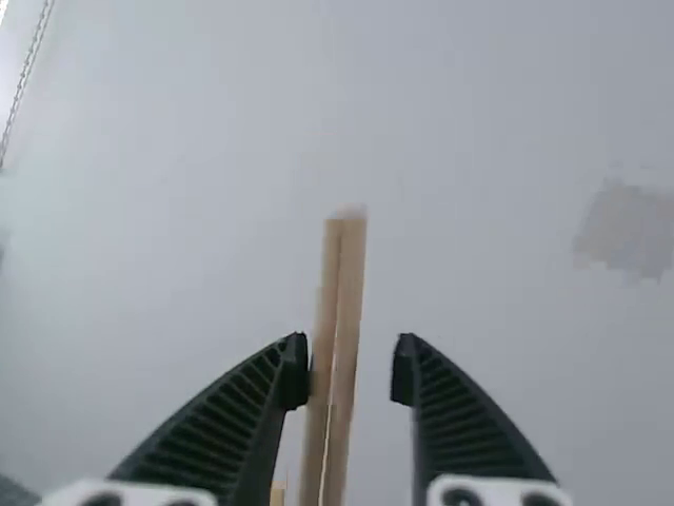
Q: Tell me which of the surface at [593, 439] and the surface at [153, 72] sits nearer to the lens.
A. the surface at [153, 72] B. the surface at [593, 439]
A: B. the surface at [593, 439]
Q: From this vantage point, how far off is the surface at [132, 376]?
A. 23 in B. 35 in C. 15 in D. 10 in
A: C. 15 in
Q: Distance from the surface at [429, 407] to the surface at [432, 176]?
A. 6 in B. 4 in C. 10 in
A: C. 10 in
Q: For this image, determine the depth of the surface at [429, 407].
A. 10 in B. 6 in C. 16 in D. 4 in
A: D. 4 in
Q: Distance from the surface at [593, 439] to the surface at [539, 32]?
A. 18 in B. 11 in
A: B. 11 in
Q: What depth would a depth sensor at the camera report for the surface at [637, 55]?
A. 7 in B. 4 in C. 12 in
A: C. 12 in
